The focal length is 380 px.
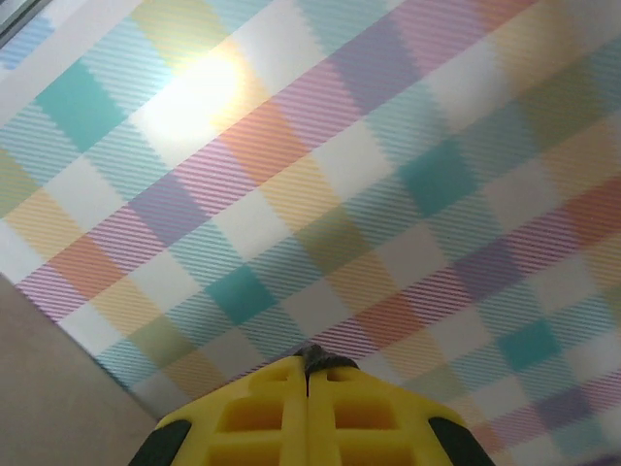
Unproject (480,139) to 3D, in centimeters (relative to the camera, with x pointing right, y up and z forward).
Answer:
(23.5, 12.7, 50.7)

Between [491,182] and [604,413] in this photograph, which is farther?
[604,413]

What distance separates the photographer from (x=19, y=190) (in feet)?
1.80

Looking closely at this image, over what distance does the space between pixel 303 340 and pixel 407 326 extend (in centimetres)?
17.5

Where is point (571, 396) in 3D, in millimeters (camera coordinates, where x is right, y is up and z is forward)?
(484, -294, 682)

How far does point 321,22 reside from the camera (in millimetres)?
457

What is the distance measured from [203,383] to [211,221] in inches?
12.52

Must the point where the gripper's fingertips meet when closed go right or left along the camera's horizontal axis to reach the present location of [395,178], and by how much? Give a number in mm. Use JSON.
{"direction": "right", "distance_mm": 125}

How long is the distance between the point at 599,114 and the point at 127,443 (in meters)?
0.86

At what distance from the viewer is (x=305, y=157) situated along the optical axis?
0.52m

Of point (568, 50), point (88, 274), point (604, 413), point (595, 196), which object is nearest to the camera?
point (568, 50)

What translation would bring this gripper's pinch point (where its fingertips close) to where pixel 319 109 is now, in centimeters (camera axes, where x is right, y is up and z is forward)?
(1.9, 19.9, 40.5)

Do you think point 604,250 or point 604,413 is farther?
point 604,413

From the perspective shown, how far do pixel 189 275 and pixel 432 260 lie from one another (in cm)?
37.7

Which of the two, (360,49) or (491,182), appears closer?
(360,49)

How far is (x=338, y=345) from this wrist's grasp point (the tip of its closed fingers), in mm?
579

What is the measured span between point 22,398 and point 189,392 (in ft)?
0.84

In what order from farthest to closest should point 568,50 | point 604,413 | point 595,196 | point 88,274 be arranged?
1. point 604,413
2. point 88,274
3. point 595,196
4. point 568,50

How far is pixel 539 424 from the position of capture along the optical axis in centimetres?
71.3

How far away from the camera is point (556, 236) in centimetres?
55.8

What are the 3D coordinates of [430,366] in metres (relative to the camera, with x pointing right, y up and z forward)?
(0.219, -0.231, 0.662)

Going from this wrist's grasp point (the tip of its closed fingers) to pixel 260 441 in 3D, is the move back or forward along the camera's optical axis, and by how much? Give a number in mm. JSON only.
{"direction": "back", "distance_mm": 35}

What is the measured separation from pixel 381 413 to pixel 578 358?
75.5 centimetres

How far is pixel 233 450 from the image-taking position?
59 mm

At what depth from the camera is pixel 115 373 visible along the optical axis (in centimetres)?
68.1

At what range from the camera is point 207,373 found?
2.226 ft

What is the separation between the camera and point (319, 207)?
55.1cm
